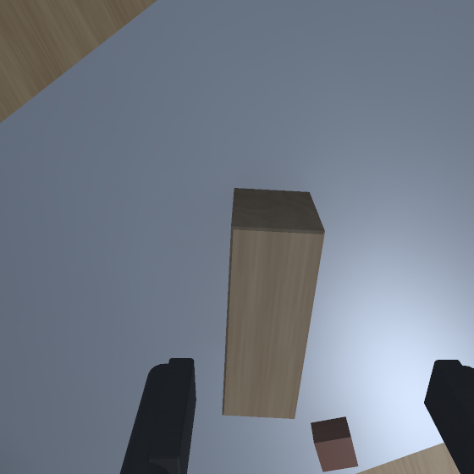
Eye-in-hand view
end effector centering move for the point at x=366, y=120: right by 2.7 centimeters, up by 6.1 centimeters
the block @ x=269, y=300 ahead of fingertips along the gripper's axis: 3.4 centimeters
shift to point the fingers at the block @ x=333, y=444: right by 3.0 centimeters, down by 10.5 centimeters
